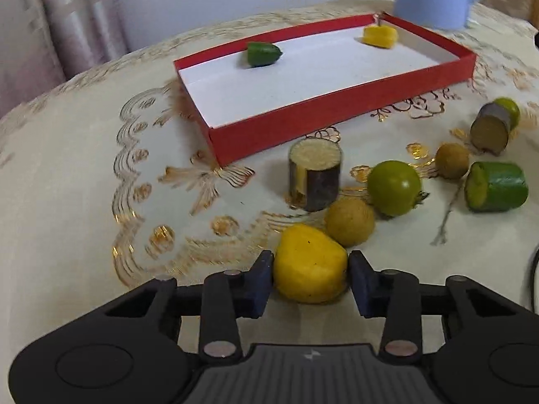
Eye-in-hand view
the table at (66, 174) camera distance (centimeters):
24.0
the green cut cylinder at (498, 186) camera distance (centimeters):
17.8
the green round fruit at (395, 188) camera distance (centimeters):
18.0
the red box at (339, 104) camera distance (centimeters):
25.1
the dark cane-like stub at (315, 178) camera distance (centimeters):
18.6
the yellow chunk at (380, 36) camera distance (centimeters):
38.5
